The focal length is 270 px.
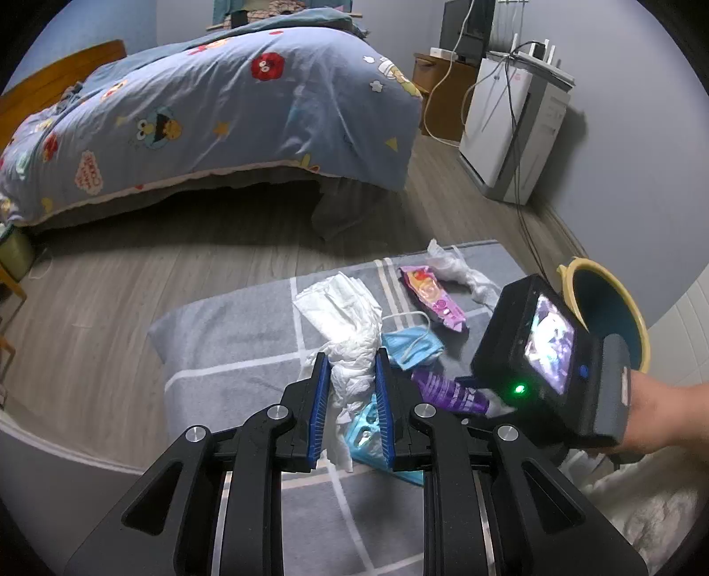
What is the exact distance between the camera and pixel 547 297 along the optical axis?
15.0cm

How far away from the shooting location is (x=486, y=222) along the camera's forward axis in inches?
34.08

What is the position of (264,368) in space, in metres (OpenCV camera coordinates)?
(-0.096, 0.080, 0.270)

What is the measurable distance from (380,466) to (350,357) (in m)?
0.164

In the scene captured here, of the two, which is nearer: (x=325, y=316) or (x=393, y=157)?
(x=325, y=316)

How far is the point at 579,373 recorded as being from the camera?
12.2 cm

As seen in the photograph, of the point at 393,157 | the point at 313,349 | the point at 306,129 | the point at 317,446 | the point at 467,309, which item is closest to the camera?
the point at 317,446

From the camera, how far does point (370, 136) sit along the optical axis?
0.524 metres

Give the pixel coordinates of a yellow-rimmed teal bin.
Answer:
(608,309)

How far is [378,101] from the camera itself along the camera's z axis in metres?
0.474

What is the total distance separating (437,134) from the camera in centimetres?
134.8

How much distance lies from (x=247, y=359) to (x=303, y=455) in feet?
0.772

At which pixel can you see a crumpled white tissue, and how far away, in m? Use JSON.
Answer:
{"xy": [346, 318], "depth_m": 0.136}

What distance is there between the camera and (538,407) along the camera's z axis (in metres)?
0.112

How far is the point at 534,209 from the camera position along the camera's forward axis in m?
0.986

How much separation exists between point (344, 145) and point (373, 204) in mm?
261

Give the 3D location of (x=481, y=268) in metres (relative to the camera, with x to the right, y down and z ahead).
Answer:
(0.191, -0.037, 0.383)

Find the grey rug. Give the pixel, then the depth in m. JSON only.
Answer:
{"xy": [229, 336], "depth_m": 0.285}

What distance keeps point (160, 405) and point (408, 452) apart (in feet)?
1.878

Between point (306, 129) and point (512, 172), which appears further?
point (512, 172)

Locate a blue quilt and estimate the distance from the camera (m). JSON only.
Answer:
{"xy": [220, 111], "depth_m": 0.464}
